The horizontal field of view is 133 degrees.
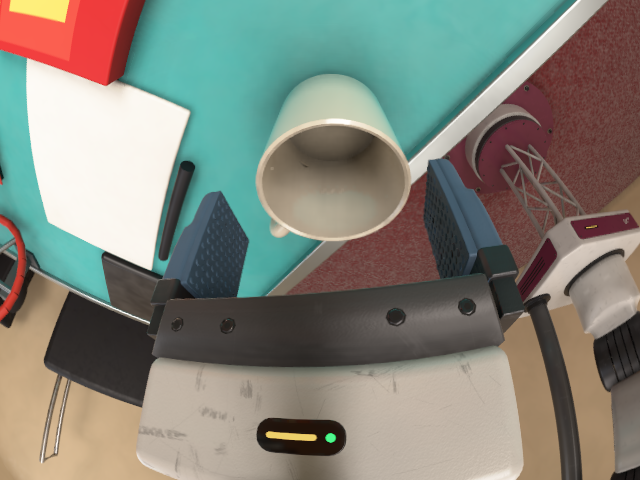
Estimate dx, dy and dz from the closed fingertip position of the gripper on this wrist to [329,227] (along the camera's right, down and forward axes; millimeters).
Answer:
(3, 9, 59)

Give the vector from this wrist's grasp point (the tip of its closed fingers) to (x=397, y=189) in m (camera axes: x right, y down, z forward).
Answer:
(0.044, -0.014, 0.033)

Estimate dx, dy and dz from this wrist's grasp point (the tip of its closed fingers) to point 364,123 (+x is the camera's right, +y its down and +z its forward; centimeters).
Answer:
(1.8, -3.8, -1.0)

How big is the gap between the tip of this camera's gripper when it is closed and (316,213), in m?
0.066

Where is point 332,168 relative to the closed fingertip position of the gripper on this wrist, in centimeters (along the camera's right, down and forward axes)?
(0.8, -4.5, 10.2)

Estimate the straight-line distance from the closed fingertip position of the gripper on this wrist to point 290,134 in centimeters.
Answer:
3.8

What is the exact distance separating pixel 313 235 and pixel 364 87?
114 mm

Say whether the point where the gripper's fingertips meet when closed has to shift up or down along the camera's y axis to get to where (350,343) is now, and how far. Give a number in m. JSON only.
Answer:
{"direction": "down", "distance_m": 0.041}

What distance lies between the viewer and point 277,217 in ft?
0.556

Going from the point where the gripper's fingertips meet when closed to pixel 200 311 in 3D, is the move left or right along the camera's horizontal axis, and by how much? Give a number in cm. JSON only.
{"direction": "left", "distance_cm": 3.8}

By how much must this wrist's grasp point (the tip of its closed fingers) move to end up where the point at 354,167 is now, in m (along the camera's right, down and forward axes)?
(0.026, -0.044, 0.094)

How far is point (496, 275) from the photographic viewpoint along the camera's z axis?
0.066 m

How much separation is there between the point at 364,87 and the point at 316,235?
113mm

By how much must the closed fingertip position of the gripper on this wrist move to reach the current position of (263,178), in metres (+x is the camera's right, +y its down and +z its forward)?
(-0.035, -0.018, 0.021)

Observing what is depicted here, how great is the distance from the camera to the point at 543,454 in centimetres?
89.5

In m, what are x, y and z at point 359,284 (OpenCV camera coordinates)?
(0.261, 0.294, 1.784)

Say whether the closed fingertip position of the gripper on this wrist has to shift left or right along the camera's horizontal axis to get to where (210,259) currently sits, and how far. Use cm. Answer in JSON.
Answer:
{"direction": "left", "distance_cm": 4.9}

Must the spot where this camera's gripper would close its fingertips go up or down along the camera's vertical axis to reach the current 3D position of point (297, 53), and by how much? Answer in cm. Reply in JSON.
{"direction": "up", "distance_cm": 12.0}

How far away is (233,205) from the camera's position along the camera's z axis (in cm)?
29.0

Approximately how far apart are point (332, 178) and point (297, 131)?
0.102 metres
